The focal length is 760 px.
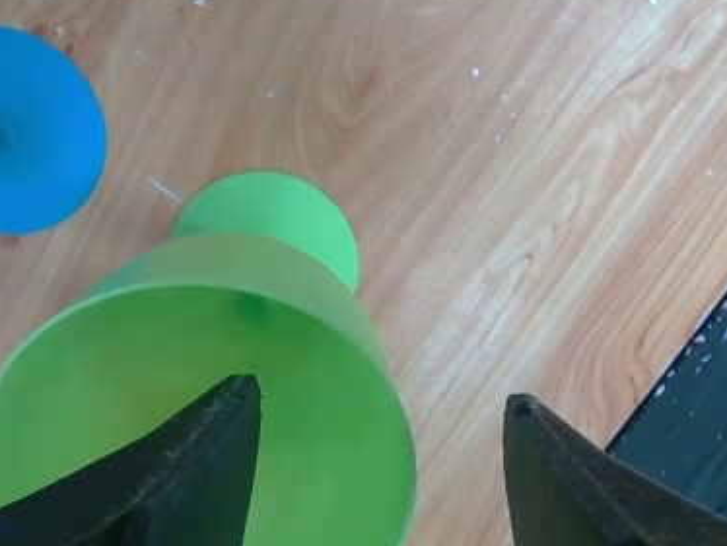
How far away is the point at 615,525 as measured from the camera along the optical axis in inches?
3.17

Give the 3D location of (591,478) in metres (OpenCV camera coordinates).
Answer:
(0.029, 0.027, 0.096)

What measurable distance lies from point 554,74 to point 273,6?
107 millimetres

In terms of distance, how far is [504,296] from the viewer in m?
0.31

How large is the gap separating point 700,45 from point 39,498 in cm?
28.1

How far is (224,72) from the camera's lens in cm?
28.1

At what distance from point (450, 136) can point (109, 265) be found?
14.1 centimetres

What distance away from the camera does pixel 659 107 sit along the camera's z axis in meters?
0.29

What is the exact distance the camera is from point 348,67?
0.28m

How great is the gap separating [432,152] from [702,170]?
0.11m

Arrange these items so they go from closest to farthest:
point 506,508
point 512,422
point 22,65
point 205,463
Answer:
point 205,463 → point 512,422 → point 22,65 → point 506,508

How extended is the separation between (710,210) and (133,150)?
227 mm

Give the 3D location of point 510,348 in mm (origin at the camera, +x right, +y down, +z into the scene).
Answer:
(61, 32, 314)

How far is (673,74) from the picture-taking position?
0.29m

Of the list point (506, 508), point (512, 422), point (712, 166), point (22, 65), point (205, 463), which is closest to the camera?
point (205, 463)

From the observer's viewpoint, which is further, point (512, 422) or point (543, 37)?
point (543, 37)

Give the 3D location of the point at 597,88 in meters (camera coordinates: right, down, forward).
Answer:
(0.089, -0.070, 0.288)

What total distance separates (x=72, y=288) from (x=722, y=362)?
271 mm

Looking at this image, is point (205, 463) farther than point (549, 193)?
No

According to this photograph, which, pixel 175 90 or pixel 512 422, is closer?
pixel 512 422

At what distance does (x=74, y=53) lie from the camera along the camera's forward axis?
0.28m

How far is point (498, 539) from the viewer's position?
1.110ft

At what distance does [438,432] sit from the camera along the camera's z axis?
0.32m
